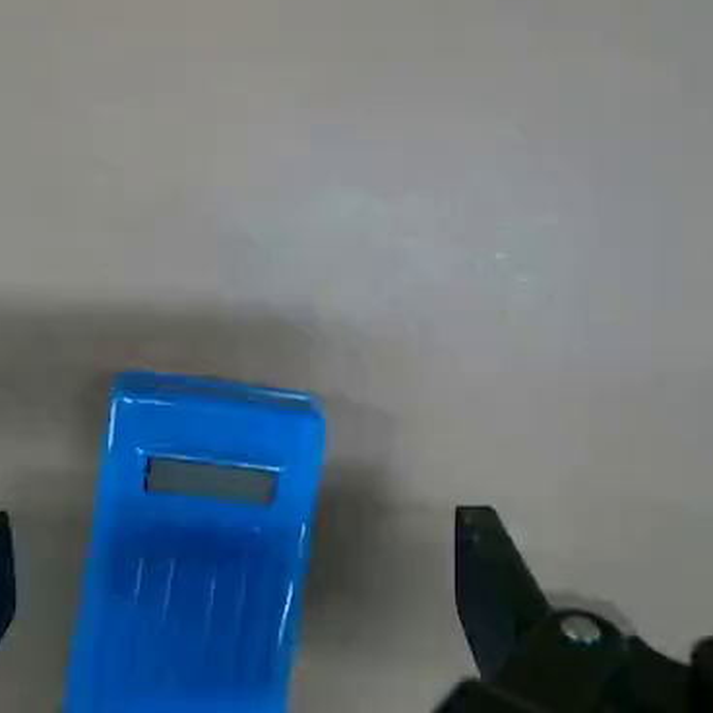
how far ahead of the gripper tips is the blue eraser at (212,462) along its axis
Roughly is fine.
2 centimetres.

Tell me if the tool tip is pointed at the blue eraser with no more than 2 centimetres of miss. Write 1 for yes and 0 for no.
1

